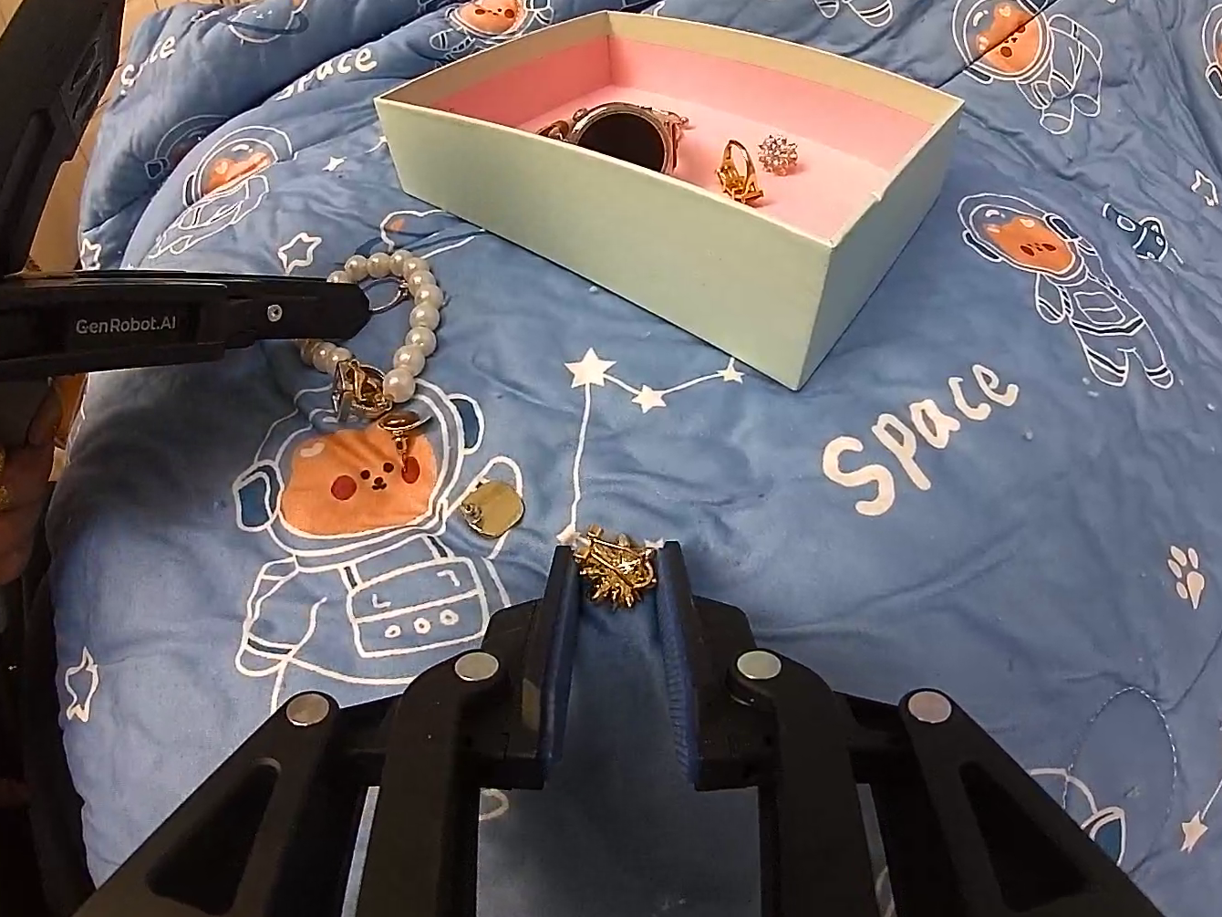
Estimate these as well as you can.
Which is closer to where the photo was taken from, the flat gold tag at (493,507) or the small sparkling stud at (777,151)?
That's the flat gold tag.
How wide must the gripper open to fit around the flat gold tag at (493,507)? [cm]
About 1.5 cm.
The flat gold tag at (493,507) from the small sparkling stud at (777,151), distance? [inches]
approx 7.2 in
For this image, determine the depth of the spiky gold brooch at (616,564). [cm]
I'd estimate 11.9 cm.
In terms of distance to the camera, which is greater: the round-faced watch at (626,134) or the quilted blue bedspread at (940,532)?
the round-faced watch
